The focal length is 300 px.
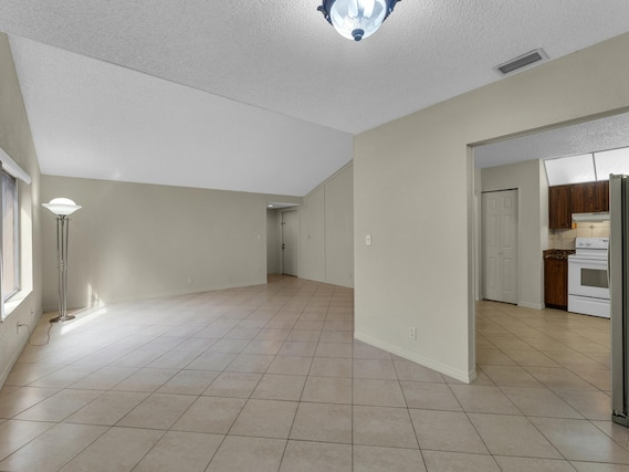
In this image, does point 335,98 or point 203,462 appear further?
point 335,98

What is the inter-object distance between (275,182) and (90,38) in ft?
17.0

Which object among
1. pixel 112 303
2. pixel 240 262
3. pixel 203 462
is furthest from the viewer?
pixel 240 262

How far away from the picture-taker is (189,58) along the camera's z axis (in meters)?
2.00

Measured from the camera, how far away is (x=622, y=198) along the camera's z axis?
193cm

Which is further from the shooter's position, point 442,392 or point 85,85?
point 85,85

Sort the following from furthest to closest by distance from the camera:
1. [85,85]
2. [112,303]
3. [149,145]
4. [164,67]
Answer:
1. [112,303]
2. [149,145]
3. [85,85]
4. [164,67]

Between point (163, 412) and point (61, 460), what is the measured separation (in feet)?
1.86

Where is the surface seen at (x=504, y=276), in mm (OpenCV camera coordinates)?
(3413, 732, 5233)

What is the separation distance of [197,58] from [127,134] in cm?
286

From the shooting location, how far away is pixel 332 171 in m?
7.18

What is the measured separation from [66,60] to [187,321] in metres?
3.34

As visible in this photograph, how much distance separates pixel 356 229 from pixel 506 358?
6.69 ft

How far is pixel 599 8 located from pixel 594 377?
9.23 ft

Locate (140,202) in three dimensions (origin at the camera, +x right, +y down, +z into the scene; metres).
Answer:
(-3.35, -0.64, 5.79)

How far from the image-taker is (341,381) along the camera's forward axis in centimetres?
255

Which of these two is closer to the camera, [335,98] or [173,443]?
[173,443]

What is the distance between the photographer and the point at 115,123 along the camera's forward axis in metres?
3.89

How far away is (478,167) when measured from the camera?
550 cm

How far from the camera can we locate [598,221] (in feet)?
15.4

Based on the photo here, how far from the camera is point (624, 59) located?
1.72 meters

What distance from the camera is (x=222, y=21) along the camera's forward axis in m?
1.65

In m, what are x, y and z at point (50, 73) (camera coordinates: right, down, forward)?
(-2.62, -1.62, 3.00)
